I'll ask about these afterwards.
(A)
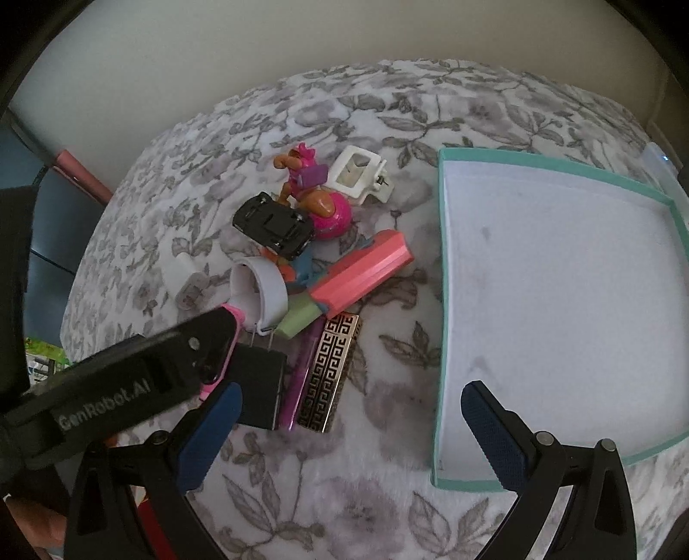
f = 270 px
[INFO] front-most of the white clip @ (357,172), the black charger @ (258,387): the black charger
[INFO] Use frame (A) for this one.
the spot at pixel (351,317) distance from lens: 170mm
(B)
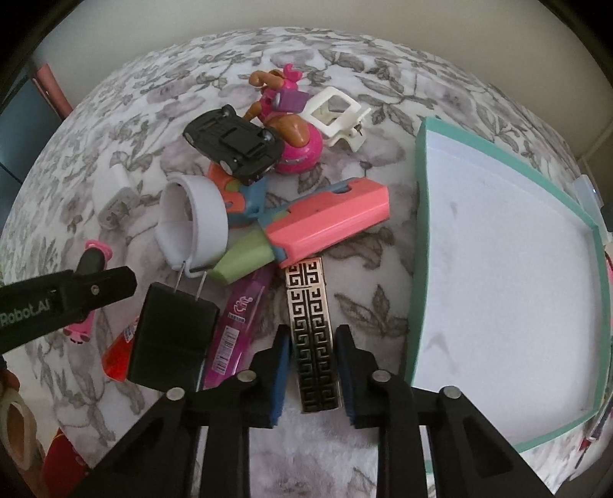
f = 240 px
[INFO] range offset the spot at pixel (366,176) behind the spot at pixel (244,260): 45mm
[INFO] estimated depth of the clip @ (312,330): 111mm
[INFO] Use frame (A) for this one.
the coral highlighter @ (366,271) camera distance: 158mm
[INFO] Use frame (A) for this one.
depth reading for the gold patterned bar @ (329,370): 161mm
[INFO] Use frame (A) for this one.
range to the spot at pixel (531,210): 167mm
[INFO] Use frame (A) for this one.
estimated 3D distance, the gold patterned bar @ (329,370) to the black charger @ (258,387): 46mm
